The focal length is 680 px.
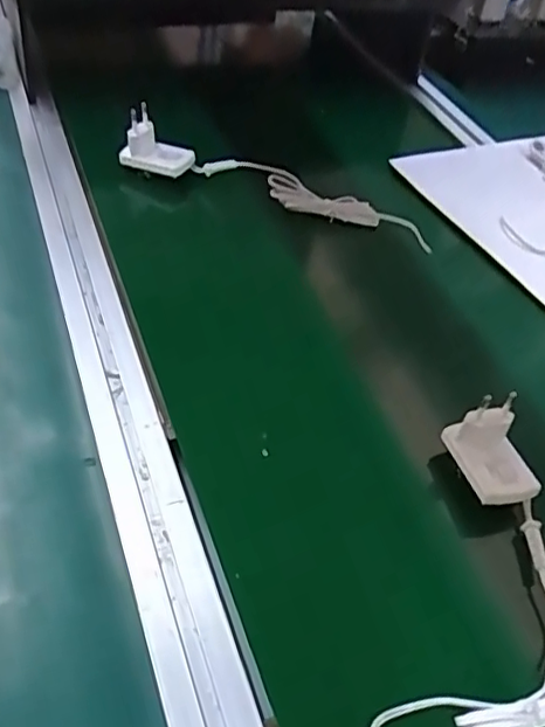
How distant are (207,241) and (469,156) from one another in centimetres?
29.5

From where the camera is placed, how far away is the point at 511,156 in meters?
0.742

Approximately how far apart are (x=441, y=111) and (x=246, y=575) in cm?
64.9

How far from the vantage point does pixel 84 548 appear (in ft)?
1.138

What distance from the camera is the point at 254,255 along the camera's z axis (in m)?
0.687

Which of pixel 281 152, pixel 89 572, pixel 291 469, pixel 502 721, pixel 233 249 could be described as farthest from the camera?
pixel 281 152

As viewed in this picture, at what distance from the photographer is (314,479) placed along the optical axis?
2.544 ft

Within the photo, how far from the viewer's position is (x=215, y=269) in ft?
2.376

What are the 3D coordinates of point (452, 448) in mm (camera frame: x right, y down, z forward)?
(113, 54, 424)

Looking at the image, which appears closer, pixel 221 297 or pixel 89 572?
pixel 89 572

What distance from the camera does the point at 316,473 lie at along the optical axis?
0.774 meters

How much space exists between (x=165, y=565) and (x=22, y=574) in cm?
7.1

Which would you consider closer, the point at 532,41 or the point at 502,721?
the point at 502,721

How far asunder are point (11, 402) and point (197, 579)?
0.168 m

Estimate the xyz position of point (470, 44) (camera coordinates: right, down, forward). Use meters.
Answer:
(0.247, -0.396, 0.866)

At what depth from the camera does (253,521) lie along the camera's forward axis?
31.21 inches

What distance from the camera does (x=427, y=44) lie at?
0.831 metres

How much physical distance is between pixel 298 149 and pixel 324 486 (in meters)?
0.429

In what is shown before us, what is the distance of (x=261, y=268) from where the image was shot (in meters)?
0.692

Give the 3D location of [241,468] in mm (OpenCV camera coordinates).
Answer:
(-36, 123, 790)

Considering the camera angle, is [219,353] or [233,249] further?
[219,353]

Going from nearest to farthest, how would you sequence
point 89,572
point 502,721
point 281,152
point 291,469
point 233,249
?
1. point 502,721
2. point 89,572
3. point 233,249
4. point 291,469
5. point 281,152

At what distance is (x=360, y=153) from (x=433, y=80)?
123mm
